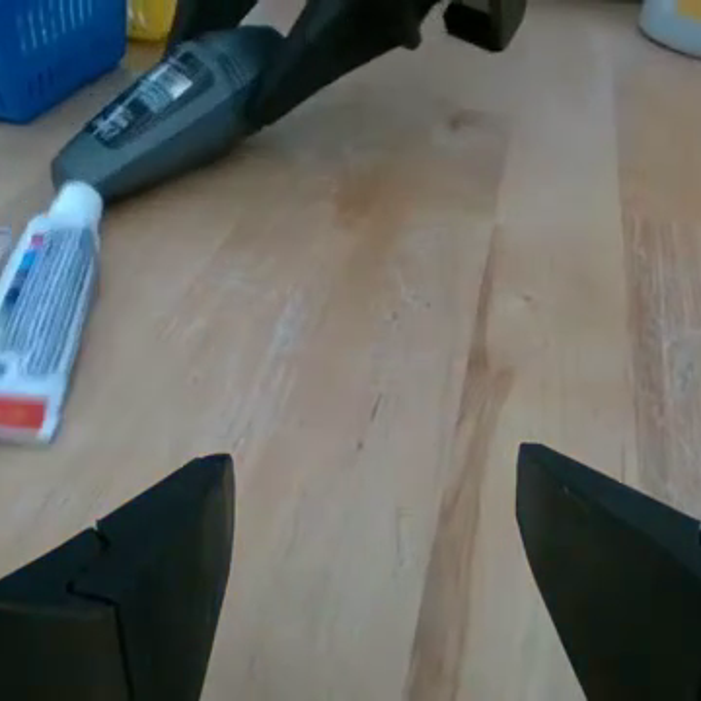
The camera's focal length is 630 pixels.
(1) Does the dark grey oval deodorant stick seen at (172, 123) stay within the width that fits between gripper fingers opened to 8 centimetres?
Options: No | Yes
Solution: Yes
(2) Which way must the dark grey oval deodorant stick seen at (172, 123) move to be centred horizontally in the photo, right or left?
Options: right | left
Solution: right
